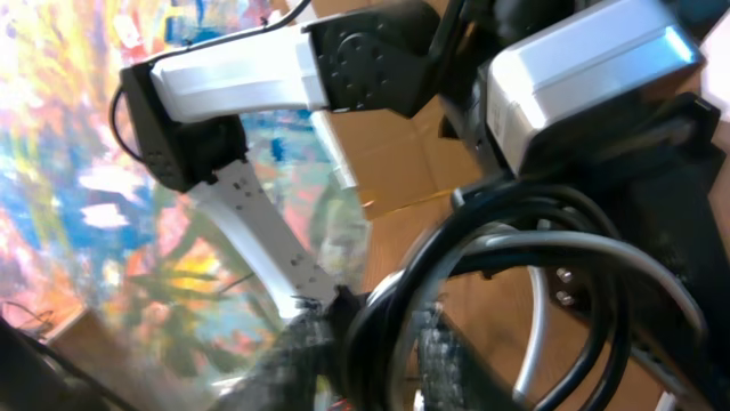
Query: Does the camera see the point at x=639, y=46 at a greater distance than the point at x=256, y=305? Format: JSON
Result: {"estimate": false}
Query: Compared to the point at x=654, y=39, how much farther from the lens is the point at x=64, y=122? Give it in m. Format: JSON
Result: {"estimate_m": 0.968}
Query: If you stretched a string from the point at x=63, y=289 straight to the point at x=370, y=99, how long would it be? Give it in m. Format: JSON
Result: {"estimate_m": 1.558}
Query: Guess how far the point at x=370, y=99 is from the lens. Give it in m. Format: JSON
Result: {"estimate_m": 0.225}
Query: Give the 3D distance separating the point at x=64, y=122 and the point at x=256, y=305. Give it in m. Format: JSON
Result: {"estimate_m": 0.779}
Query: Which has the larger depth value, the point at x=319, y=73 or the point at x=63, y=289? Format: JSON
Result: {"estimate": "point at x=63, y=289"}
